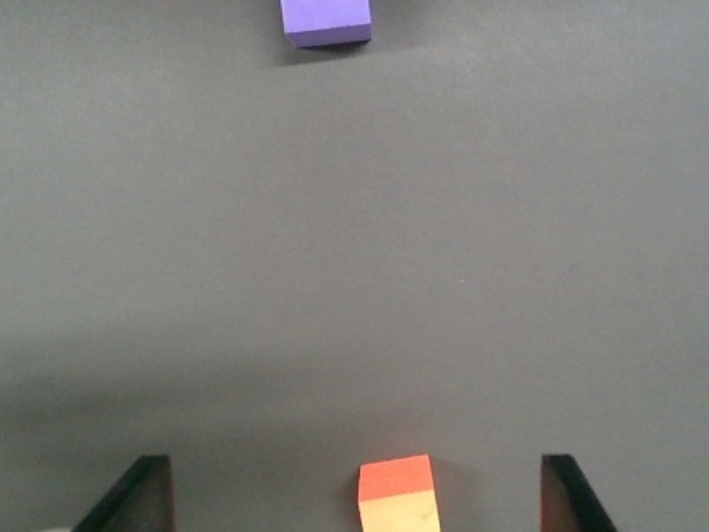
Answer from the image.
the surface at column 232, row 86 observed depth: 505 mm
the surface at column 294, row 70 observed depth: 501 mm
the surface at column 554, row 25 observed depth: 487 mm
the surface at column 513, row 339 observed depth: 532 mm
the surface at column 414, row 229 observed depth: 519 mm
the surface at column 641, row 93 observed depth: 493 mm
